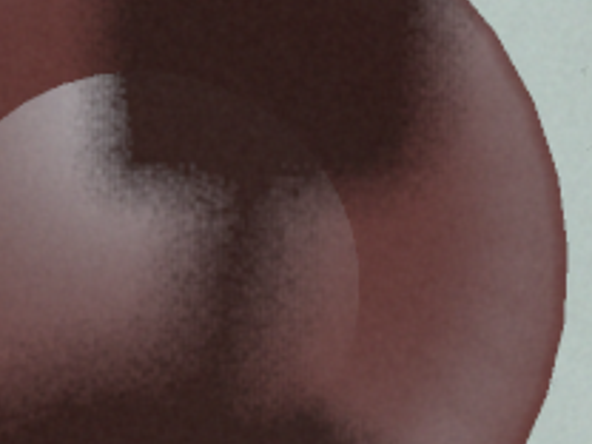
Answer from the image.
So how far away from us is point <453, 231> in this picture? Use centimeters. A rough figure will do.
It's roughly 17 cm from the lens.
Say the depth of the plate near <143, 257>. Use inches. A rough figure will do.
The depth is 7 in.
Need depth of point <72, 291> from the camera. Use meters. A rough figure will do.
Estimated at 0.17 m.
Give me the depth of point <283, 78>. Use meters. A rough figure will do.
Roughly 0.17 m.
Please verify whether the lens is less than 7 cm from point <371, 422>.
No
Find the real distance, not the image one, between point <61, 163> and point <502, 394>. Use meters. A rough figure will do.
I get 0.10 m.
